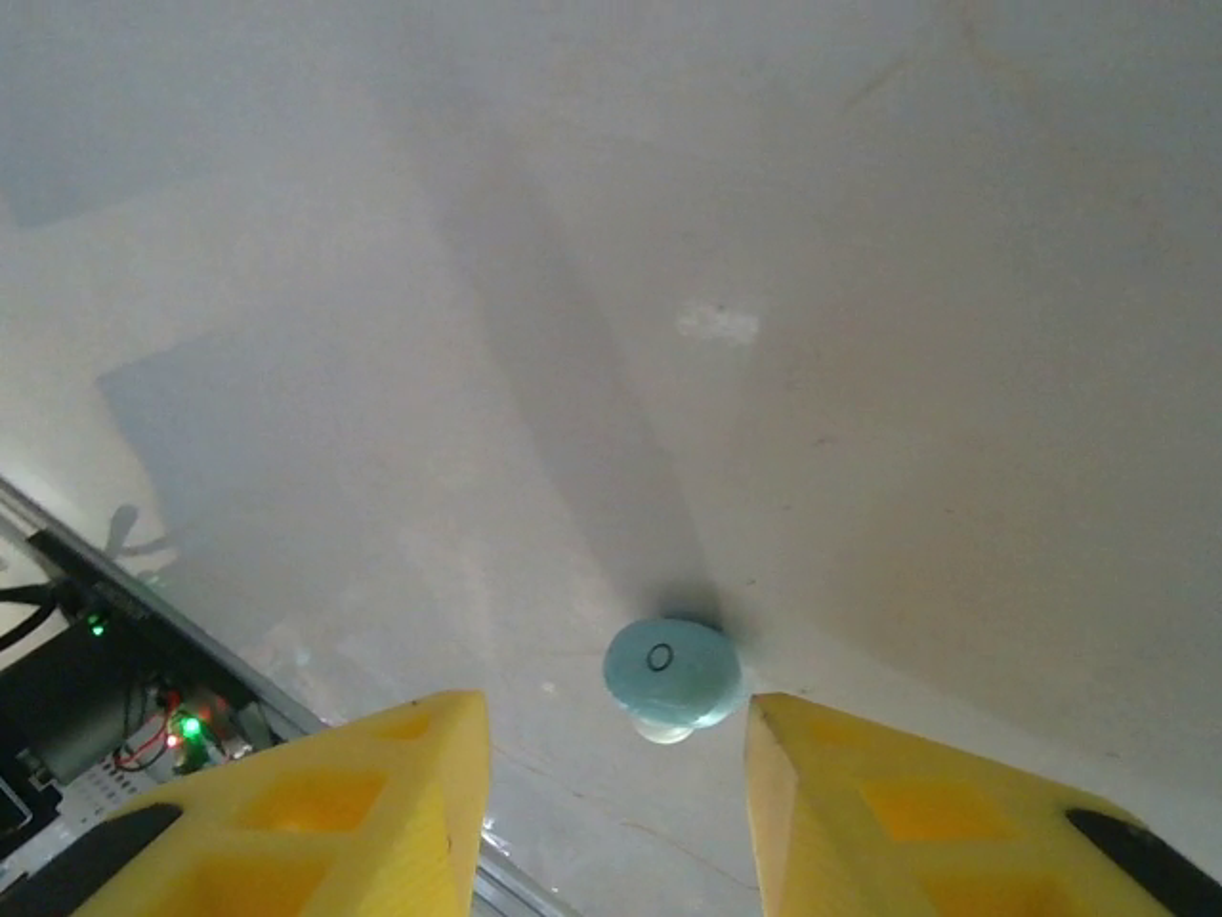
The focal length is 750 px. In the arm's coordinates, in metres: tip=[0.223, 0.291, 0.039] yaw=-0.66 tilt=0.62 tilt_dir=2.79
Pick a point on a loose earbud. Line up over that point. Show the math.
Loose earbud: pixel (671, 675)
Spot straight below the gripper: (689, 634)
Gap right in the image ≈ 0.000 m
Gap up in the image ≈ -0.005 m
Image right, in the arm's axes = (cos(yaw), sin(yaw)) = (cos(-0.66), sin(-0.66)) = (0.790, -0.613)
Image up, in the arm's axes = (-sin(yaw), cos(yaw)) = (0.613, 0.790)
Move = gap right · image right + gap up · image up = 0.000 · (0.790, -0.613) + (-0.005) · (0.613, 0.790) = (-0.003, -0.004) m
Goal = tip + move = (0.223, 0.291) + (-0.003, -0.004) = (0.220, 0.287) m
Distance to move = √((-0.003)² + (-0.004)²) = 0.005 m
Lined up before moving (within 0.02 m)? 0.005 < 0.02, so yes
